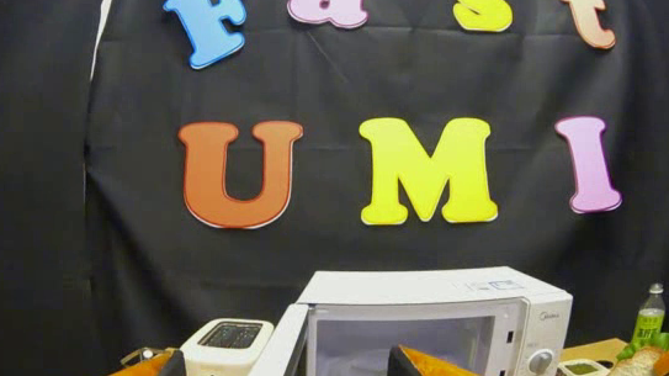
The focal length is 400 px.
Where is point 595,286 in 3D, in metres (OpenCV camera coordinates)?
(0.698, 0.290, 0.849)

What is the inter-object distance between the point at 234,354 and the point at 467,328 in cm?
32.7

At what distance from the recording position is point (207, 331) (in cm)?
56.0

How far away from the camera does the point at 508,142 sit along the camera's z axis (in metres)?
0.927

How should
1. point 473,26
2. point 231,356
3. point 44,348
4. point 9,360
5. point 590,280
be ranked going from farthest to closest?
1. point 473,26
2. point 590,280
3. point 44,348
4. point 9,360
5. point 231,356

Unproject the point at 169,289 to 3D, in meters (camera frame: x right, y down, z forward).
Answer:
(-0.392, 0.278, 0.859)

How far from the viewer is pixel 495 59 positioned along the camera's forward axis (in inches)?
37.40

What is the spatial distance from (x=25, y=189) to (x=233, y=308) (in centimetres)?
57.8

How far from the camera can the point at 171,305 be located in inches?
33.99

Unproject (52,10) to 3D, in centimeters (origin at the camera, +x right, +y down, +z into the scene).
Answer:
(-69.3, -51.3, 70.5)

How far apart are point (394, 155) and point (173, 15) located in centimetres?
76.8

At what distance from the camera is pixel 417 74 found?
0.959 metres

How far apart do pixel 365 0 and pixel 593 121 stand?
2.416ft

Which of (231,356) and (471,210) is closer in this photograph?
(231,356)

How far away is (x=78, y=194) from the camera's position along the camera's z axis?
2.641 feet

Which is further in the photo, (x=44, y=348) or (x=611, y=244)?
(x=611, y=244)

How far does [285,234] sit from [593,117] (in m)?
0.903

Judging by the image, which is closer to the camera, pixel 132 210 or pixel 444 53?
pixel 132 210

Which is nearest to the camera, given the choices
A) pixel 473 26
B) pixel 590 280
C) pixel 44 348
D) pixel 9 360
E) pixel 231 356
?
pixel 231 356

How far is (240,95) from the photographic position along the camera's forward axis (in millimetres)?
952

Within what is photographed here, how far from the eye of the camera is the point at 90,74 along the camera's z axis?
84.2 cm

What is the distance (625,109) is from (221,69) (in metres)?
1.152

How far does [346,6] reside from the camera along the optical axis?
0.985 metres
